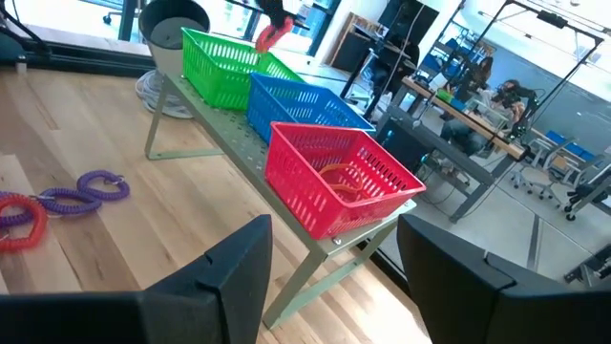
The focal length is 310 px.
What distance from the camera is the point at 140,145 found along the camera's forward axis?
0.481 metres

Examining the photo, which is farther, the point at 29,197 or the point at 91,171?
the point at 91,171

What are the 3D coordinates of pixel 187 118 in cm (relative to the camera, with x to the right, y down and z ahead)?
(-24.5, -10.2, 60.2)

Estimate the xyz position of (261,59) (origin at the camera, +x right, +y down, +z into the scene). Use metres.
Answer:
(-0.083, -0.179, 0.493)

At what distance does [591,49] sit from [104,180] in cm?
444.2

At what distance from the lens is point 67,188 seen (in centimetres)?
35.3

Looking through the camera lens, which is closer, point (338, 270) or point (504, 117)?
point (338, 270)

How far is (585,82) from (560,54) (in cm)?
62.1

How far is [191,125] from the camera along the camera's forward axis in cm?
59.2

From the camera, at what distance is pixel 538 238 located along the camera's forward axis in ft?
11.193

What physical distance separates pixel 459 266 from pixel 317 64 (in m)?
5.001

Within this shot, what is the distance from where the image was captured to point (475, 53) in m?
3.273

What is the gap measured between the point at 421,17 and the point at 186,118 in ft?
10.785

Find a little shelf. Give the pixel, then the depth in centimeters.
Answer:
(234, 151), 33.6 centimeters

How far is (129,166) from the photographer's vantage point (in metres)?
0.435

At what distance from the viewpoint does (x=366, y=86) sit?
3818mm

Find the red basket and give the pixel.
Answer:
[333,184]

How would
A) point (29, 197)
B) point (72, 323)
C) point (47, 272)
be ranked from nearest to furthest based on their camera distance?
point (72, 323) → point (47, 272) → point (29, 197)

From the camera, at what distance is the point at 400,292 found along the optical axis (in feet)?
1.600
